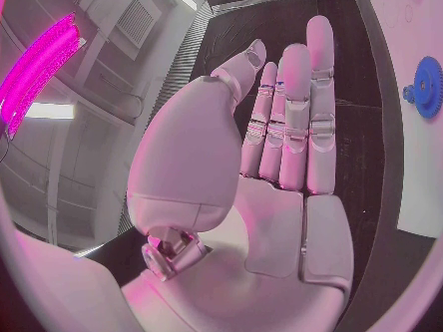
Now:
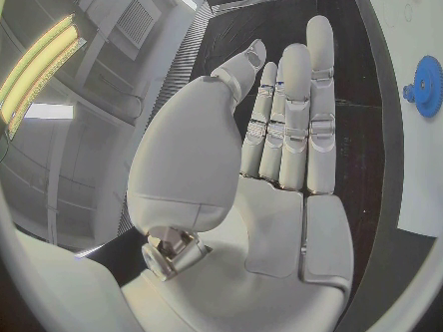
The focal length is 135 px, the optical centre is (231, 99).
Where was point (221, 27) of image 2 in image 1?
[221, 27]
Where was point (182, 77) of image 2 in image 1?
[182, 77]
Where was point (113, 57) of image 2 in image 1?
[113, 57]
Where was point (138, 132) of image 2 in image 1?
[138, 131]
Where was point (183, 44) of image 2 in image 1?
[183, 44]
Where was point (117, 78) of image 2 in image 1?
[117, 78]
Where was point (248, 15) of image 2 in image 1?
[249, 15]
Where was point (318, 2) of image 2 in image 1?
[318, 2]
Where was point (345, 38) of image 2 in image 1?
[345, 38]
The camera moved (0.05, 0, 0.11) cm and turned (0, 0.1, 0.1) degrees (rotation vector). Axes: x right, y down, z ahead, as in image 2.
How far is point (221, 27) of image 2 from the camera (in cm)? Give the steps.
Same point in image 1: (221, 27)
Lens distortion: too large to triangulate
Depth ≈ 124.5 cm
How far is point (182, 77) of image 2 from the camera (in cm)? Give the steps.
Same point in image 1: (182, 77)
Lens distortion: small
Without the rotation = (182, 77) rotated by (0, -0.1, -0.1) degrees = (182, 77)
Shift in x = 182 - 182 = 0 px, too small to triangulate
Depth ≈ 122.2 cm
